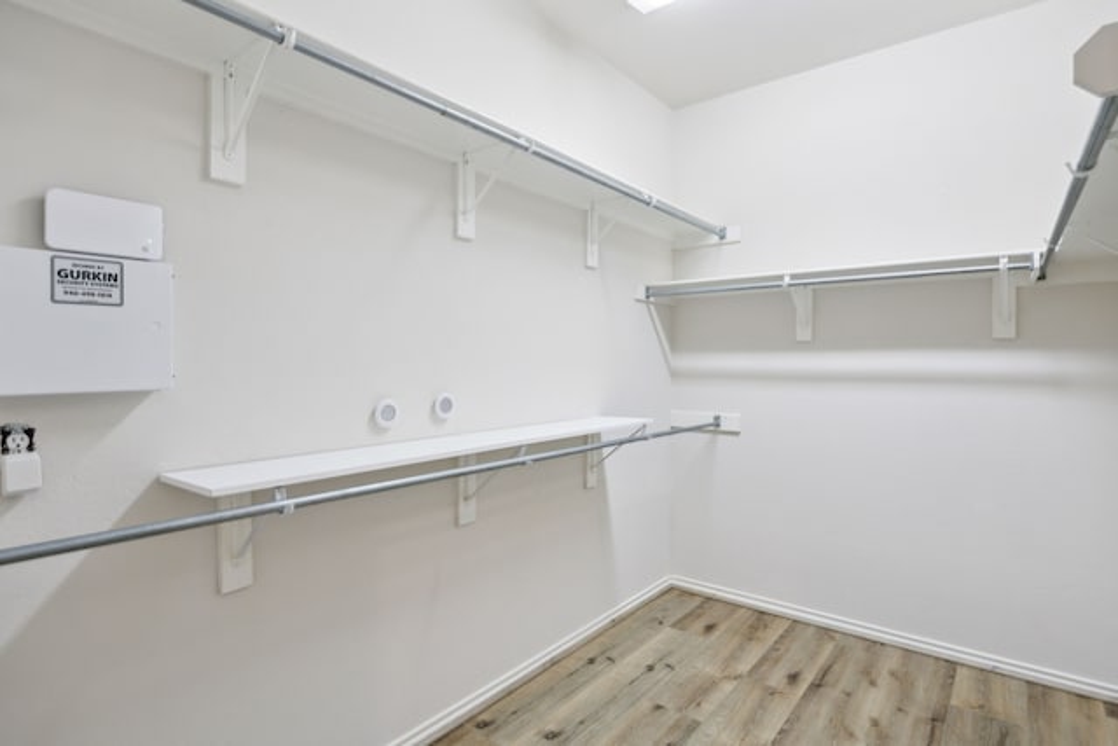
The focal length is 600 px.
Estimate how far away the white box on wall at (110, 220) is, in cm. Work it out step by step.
Edges: (43, 217), (163, 232)
Physical size ≈ 24.8 cm
Size in the image = √((163 − 43)² + (232 − 217)²) = 121 px
Distance = focal length × physical size ÷ size in the image = 600 × 24.8 ÷ 121 = 123.0 cm
